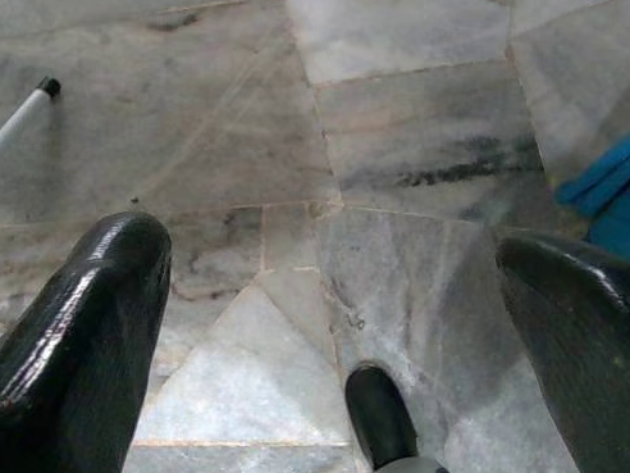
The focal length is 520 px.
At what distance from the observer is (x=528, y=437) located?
61.8 cm

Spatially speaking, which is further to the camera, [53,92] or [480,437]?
[53,92]

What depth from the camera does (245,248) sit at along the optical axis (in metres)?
0.69

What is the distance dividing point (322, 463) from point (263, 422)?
0.09m

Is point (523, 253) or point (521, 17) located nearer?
point (523, 253)

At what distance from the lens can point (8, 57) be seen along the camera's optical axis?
0.78 meters

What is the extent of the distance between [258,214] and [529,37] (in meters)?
0.44

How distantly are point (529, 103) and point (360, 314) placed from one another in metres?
0.35

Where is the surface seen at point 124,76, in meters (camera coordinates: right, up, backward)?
(-0.284, 0.239, -0.749)

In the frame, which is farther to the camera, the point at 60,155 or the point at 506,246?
the point at 60,155

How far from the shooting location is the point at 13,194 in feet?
2.46

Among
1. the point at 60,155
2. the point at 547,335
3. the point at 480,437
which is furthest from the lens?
the point at 60,155

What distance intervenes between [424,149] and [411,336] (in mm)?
243

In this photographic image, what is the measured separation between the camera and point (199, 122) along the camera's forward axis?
72.6 centimetres

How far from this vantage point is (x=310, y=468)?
643 mm

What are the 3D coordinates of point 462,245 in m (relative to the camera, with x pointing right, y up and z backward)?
(0.187, -0.011, -0.659)

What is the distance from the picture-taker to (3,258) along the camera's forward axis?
0.74 metres

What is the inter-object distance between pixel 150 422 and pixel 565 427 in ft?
2.23

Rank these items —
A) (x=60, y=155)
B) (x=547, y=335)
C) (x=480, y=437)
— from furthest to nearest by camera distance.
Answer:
(x=60, y=155)
(x=480, y=437)
(x=547, y=335)

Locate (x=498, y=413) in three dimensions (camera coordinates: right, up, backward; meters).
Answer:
(0.219, -0.210, -0.627)

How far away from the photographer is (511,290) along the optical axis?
98mm

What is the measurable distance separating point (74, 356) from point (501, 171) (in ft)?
2.20

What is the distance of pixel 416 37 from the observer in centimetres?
69.8
